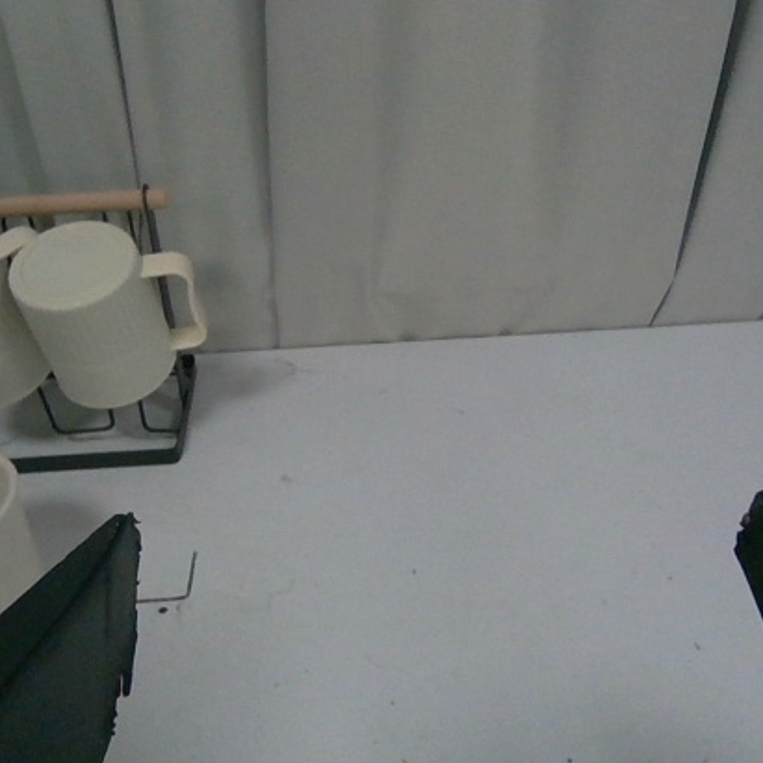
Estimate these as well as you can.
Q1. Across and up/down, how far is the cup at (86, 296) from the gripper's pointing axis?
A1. left 6.2 inches, down 4.4 inches

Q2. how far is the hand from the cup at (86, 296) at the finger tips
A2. 14.1 inches

